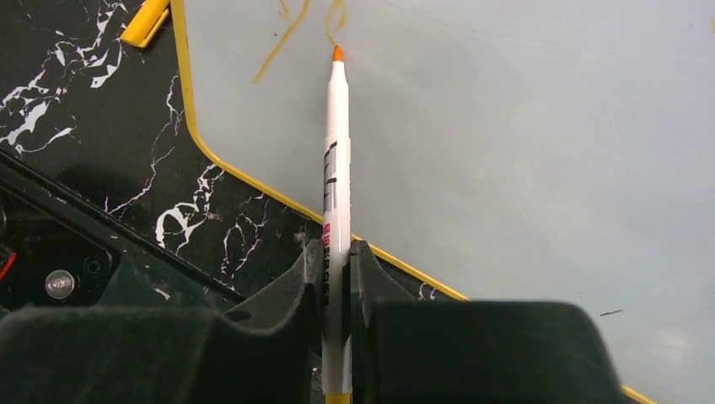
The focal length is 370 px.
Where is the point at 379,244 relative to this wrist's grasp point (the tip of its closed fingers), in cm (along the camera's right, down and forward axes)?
(2.0, 0.5, 6.8)

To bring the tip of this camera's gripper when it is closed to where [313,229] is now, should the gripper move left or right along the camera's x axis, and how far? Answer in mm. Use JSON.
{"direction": "left", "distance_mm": 23}

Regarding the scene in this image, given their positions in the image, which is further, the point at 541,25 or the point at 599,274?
the point at 599,274

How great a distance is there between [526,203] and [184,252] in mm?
217

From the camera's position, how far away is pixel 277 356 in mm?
49

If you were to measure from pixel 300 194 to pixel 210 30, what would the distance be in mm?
95

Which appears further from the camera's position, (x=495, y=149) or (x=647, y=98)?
(x=495, y=149)

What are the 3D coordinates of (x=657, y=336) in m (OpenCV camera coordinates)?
(0.147, 0.064, 0.178)

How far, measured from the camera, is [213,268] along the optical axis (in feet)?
0.823

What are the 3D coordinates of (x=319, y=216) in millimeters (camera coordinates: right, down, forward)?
(-23, 7, 222)

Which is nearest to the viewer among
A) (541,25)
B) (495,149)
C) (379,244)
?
(541,25)

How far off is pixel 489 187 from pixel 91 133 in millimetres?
267

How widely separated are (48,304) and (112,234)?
64mm

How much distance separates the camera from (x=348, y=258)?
12.4 cm

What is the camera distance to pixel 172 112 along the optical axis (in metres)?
0.254

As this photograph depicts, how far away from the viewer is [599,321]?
0.613 feet

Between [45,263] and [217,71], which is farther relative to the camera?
[45,263]

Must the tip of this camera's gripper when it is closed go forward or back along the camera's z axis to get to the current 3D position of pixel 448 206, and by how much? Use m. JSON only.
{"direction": "forward", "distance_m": 0.023}

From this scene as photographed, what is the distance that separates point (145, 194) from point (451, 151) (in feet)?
0.700

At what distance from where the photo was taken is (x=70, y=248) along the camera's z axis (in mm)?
248

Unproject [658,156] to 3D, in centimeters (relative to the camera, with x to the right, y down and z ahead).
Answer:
(10.0, -1.6, 12.0)

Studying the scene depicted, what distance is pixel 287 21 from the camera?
138 millimetres

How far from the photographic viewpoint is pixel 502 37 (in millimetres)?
113

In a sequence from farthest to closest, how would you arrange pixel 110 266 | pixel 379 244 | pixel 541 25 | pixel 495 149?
pixel 110 266
pixel 379 244
pixel 495 149
pixel 541 25

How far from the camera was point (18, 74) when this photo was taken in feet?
0.843

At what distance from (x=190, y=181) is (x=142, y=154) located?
1.55 inches

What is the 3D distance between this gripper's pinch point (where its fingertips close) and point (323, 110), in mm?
62
